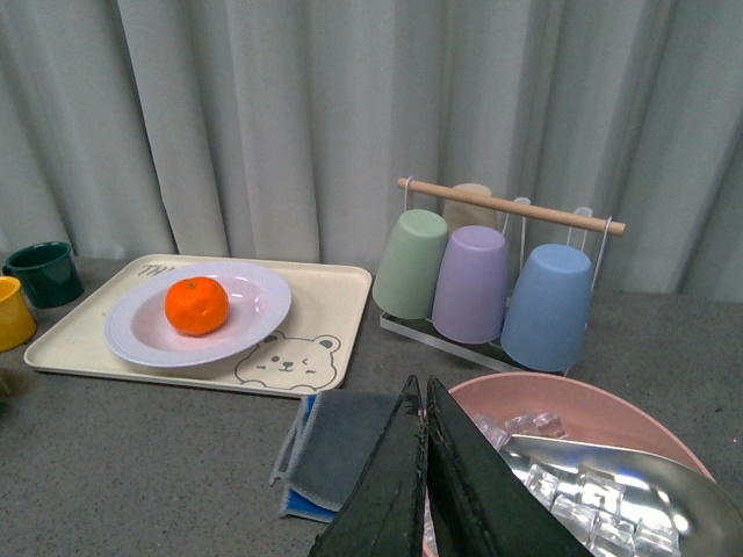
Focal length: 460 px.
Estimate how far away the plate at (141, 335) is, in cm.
53.5
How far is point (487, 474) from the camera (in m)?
0.071
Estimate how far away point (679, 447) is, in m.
0.313
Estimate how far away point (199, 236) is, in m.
0.713
